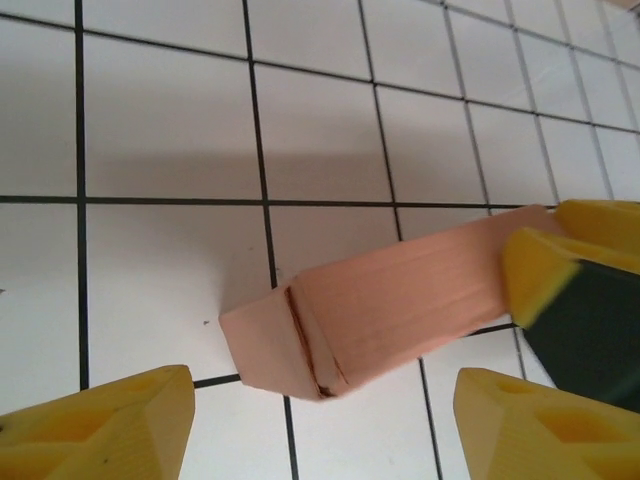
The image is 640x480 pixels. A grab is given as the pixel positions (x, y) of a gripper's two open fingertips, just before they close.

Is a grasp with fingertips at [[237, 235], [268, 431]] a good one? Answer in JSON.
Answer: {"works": false, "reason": "slips"}

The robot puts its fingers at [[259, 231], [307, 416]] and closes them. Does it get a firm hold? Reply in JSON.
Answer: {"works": false, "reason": "off_balance"}

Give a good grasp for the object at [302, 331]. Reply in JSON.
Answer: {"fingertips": [[395, 220], [446, 351]]}

